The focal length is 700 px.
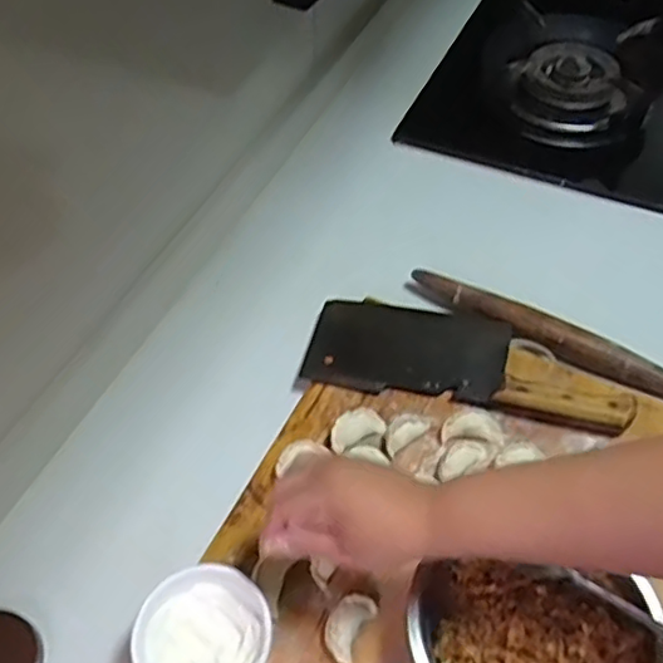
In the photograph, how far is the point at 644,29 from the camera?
989 millimetres

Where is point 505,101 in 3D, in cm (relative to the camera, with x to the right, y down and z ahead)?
(23.5, -31.1, 96.7)

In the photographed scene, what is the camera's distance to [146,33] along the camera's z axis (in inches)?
33.62

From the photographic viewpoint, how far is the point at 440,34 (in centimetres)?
120.4

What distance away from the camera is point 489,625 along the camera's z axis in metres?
0.495

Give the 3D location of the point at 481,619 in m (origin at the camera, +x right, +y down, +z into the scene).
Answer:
(0.108, 0.207, 0.500)

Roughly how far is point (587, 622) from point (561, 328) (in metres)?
0.321

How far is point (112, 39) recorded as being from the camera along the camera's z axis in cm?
85.7

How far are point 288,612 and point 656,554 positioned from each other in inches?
11.64

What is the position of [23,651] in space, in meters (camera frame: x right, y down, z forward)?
(-0.249, 0.258, 0.555)

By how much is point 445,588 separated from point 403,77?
2.909ft

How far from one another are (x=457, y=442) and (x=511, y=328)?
0.151 metres

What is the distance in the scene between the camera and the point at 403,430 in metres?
0.633

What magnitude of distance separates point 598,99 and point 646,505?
74.9cm

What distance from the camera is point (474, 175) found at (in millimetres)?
962

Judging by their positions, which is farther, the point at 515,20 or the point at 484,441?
the point at 515,20

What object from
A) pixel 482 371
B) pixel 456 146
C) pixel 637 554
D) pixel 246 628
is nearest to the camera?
pixel 637 554

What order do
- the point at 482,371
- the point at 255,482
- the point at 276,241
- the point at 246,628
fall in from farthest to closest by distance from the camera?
the point at 276,241
the point at 482,371
the point at 255,482
the point at 246,628

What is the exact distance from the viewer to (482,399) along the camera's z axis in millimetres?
664

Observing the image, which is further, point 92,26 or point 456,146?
point 456,146

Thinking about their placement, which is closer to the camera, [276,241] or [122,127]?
[122,127]

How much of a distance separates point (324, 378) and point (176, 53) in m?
0.468

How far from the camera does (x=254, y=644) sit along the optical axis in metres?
0.504
